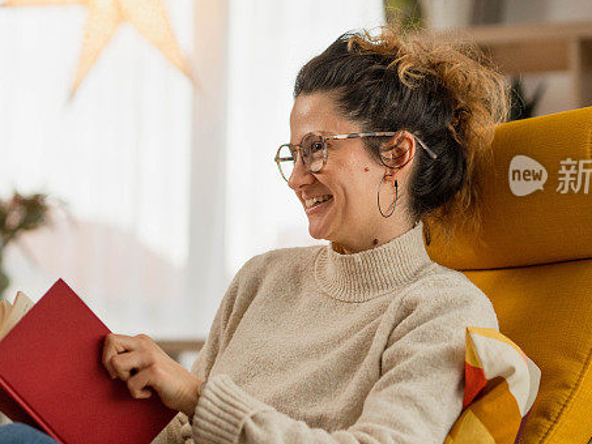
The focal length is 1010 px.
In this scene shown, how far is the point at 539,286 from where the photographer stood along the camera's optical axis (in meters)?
1.51

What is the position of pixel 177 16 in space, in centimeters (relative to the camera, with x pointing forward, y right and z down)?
(347, -41, -71)

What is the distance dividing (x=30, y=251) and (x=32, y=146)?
367mm

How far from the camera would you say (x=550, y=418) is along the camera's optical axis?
1339 mm

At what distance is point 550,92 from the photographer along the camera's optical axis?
3042 mm

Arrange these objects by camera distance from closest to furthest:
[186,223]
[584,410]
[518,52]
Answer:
[584,410] → [518,52] → [186,223]

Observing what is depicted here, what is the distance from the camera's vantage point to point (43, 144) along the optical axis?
139 inches

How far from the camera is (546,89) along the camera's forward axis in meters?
3.05

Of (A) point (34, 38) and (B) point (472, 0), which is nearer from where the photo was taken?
(B) point (472, 0)

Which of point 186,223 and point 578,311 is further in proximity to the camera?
point 186,223

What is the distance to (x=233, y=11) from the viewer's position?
3.42 metres

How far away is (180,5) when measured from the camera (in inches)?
137

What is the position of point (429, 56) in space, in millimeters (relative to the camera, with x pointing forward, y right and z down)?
(1509, 199, -247)

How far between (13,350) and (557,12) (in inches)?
92.3

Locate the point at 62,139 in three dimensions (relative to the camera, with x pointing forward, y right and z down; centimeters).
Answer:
(352, -82, -29)

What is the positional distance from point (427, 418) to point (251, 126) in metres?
2.27

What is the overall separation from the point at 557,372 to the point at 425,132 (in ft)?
1.25

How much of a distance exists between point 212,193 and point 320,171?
6.44ft

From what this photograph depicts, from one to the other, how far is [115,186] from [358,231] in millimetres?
2118

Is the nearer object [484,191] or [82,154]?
[484,191]

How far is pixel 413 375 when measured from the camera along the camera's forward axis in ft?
3.95

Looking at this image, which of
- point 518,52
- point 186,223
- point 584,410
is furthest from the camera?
point 186,223

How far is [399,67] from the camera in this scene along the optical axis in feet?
4.80
